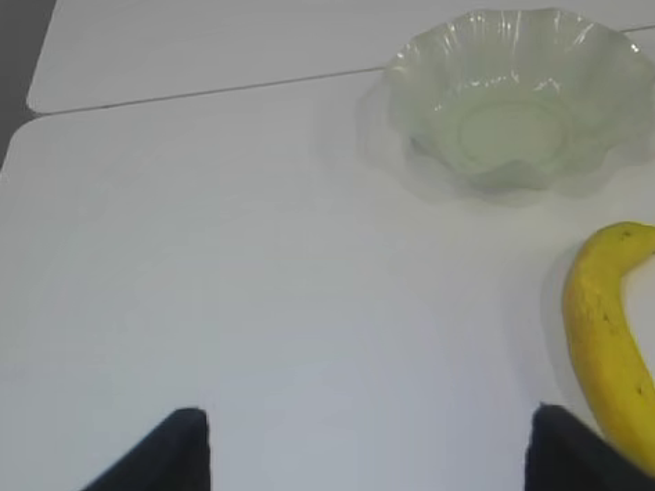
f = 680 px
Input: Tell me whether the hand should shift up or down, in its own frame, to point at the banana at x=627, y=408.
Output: down
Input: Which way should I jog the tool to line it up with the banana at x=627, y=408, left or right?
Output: right
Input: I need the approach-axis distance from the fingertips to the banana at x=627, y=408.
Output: about 232 millimetres
